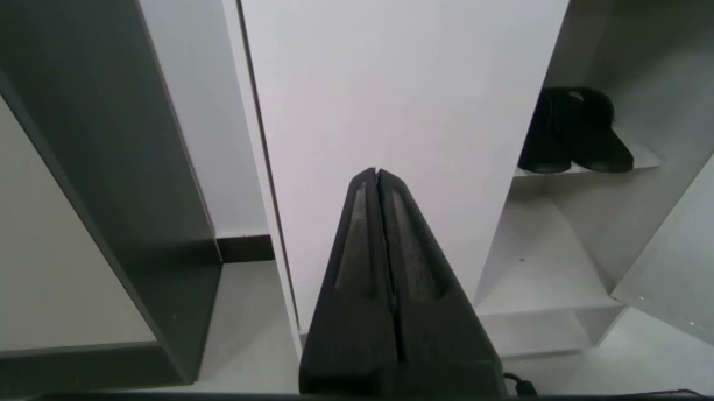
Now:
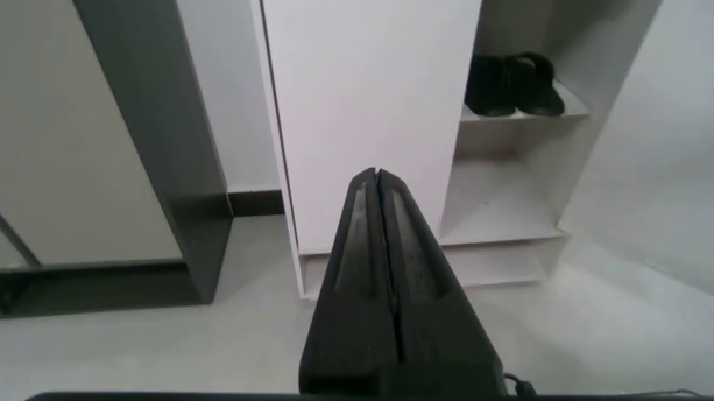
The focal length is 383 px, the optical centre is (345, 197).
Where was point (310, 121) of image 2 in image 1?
[317, 191]
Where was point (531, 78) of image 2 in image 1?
[584, 119]
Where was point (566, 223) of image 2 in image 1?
[623, 291]
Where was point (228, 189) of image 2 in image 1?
[217, 234]
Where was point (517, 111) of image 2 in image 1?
[573, 165]
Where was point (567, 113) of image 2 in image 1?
[634, 166]
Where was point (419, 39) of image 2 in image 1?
[468, 90]
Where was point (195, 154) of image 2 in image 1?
[174, 206]
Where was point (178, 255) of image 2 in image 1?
[153, 337]
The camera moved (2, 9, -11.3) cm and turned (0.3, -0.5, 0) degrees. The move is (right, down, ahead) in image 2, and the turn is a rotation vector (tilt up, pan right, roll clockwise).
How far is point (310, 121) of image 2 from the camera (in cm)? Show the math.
Same point in image 1: (317, 191)
Lens distortion: small
Without the rotation = (317, 191) rotated by (-0.3, 0.5, 0) degrees = (320, 193)
Shift in y = 193 - 121 = 72 px
Pixels from centre = 193 - 197 = -4 px
Depth = (focal length * move down - pixels from centre * move ahead) / shift = (383 * 9 - (-4) * (-11.3)) / 72 = (3447 - 45.2) / 72 = 3401.8 / 72 = 47.2 cm
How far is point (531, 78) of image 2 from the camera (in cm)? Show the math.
Same point in image 1: (584, 119)
Lens distortion: small
Without the rotation = (584, 119) rotated by (-0.3, 0.5, 0) degrees = (588, 121)
Shift in x = 588 - 531 = 57 px
Pixels from centre = 588 - 345 = 243 px
Depth = (focal length * move right - pixels from centre * move ahead) / shift = (383 * 2 - 243 * (-11.3)) / 57 = (766 - (-2745.9)) / 57 = 3511.9 / 57 = 61.6 cm
